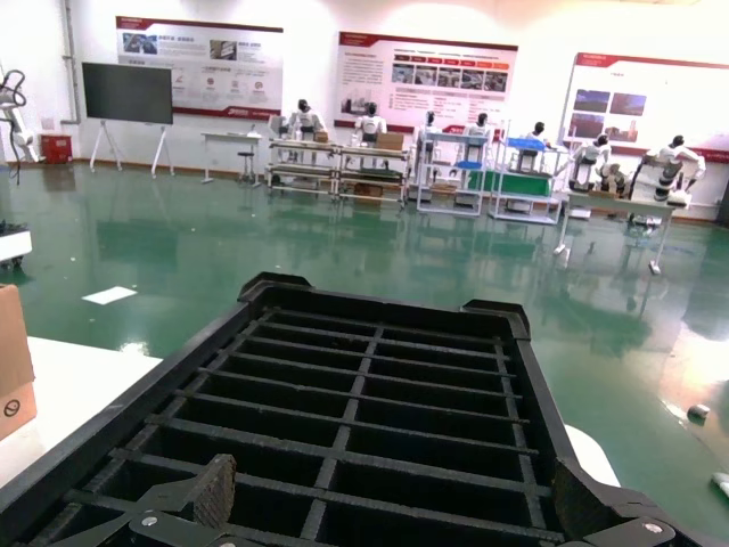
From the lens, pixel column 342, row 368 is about 0.46 m away.
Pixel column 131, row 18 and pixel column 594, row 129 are 6.33 m apart.
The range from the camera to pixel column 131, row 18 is 5.97 m.
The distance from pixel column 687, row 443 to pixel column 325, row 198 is 4.80 m.
